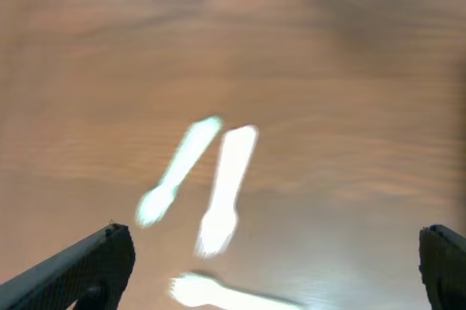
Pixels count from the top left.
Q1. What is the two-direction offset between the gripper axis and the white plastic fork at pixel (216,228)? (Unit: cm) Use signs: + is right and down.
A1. [-6.6, 23.0]

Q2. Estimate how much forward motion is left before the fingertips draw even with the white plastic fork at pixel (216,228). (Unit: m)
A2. 0.249

